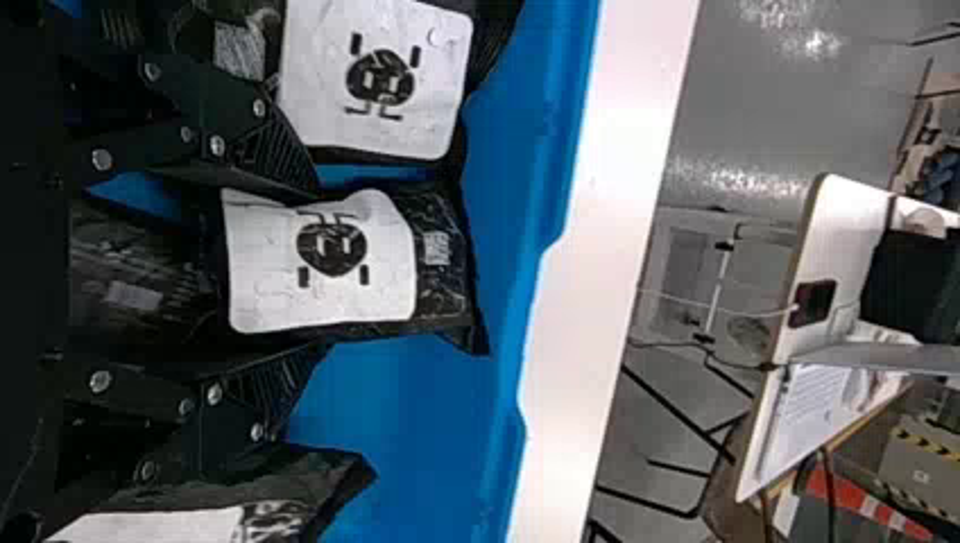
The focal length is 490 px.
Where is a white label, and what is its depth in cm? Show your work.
Location: (374, 50)
Opposite edges: (281, 63), (463, 85)
Span in pixels = √((463 - 281)² + (85 - 63)²) = 183 px
Physical span ≈ 7.1 cm
Depth = focal length × physical span / span in pixels = 490 × 7.1 / 183 = 19.0 cm
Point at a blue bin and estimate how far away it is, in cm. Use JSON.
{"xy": [408, 401], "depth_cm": 25.8}
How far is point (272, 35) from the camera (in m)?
0.17
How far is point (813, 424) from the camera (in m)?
1.02
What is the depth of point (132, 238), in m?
0.16
